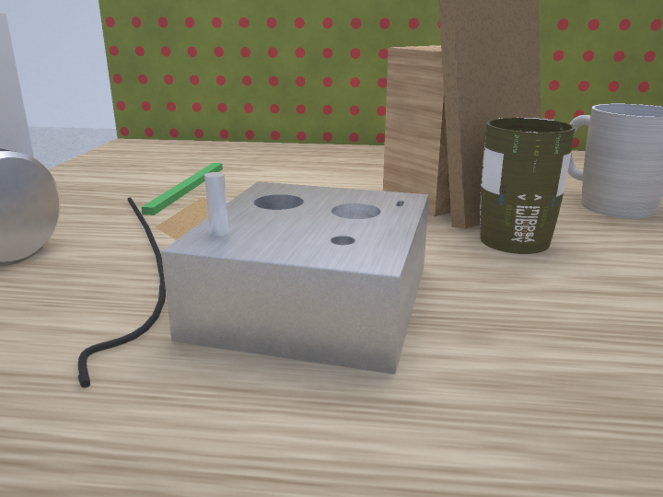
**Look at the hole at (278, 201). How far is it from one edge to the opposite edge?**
1.3 inches.

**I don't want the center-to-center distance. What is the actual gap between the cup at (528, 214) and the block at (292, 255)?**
2.6 inches.

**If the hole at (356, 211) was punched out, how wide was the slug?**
1.3 inches.

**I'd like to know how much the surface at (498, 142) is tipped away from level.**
90 degrees.

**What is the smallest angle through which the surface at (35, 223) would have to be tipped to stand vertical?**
0 degrees.

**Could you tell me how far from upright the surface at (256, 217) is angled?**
90 degrees.

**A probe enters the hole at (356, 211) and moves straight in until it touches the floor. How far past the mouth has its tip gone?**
0.3 inches.

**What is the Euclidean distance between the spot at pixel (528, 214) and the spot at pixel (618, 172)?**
5.6 inches.

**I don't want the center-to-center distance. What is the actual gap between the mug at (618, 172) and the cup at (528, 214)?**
3.4 inches.

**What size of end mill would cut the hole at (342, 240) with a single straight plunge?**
0.6 inches.

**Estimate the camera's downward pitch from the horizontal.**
22 degrees.

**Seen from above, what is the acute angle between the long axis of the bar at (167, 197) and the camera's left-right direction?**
79 degrees.

